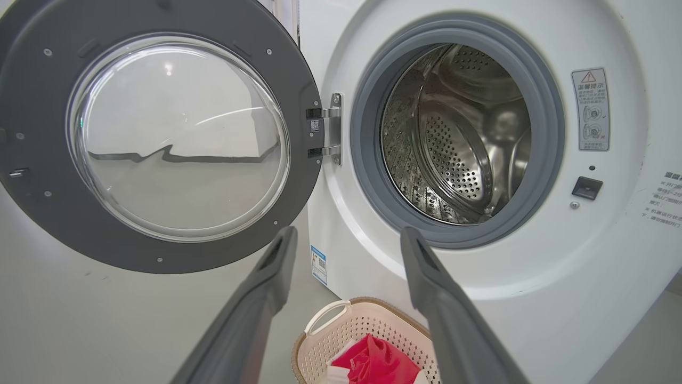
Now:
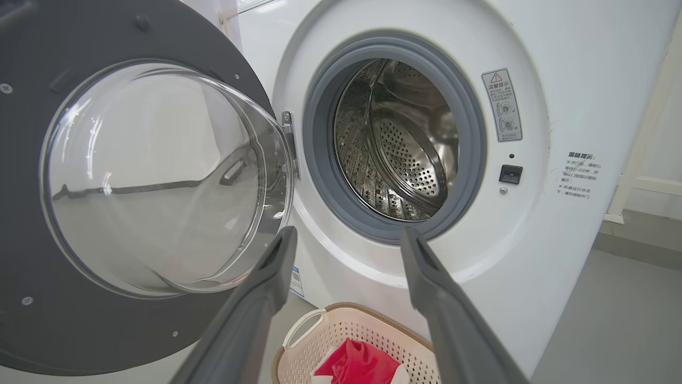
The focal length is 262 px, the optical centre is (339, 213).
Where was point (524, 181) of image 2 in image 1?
[601, 197]
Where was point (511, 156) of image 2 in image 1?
[592, 167]
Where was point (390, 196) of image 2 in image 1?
[428, 194]
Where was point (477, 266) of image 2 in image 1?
[527, 283]
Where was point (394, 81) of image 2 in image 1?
[450, 72]
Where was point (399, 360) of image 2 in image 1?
[420, 366]
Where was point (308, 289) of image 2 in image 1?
[332, 279]
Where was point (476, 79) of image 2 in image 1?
[564, 76]
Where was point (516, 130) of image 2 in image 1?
[602, 139]
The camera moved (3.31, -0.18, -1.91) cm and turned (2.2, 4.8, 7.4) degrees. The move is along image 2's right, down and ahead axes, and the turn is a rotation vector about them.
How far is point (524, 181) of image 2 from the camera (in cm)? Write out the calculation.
Same point in image 1: (601, 197)
Lens distortion: too large to triangulate
Depth by eye ~ 32.2 cm
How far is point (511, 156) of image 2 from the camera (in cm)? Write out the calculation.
Same point in image 1: (592, 167)
Lens distortion: too large to triangulate
Depth by eye ~ 32.0 cm
